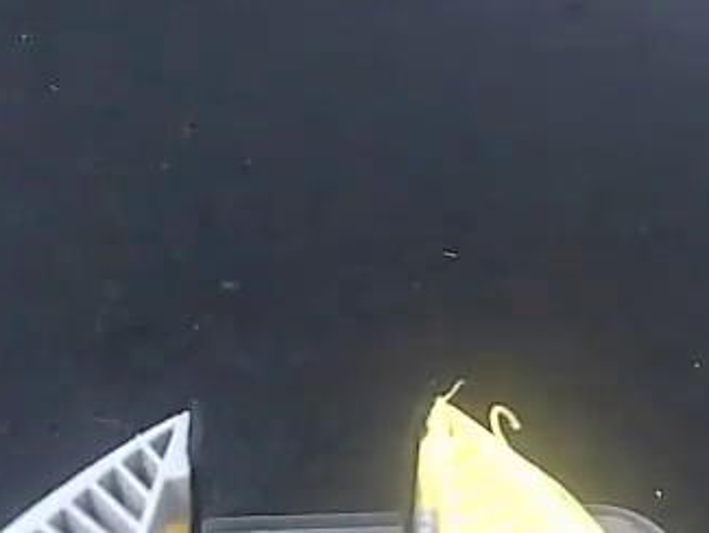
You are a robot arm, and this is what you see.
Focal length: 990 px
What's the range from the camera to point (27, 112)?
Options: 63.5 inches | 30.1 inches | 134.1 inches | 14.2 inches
14.2 inches
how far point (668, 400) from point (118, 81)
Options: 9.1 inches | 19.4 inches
9.1 inches
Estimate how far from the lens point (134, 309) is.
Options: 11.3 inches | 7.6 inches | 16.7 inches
11.3 inches
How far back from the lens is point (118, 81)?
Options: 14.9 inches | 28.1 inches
14.9 inches
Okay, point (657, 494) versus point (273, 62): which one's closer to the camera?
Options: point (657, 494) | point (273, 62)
point (657, 494)
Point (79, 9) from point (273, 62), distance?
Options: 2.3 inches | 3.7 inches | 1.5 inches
3.7 inches
